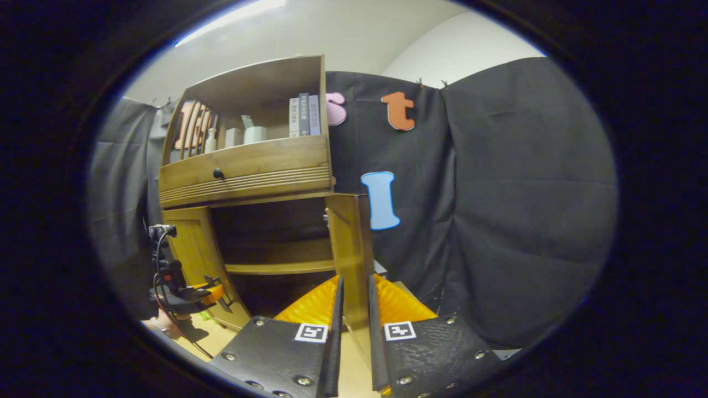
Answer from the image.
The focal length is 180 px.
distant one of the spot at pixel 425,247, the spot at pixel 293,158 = the spot at pixel 425,247
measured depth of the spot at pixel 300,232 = 27.8 in
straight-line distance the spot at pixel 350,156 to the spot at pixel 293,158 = 18.7 in
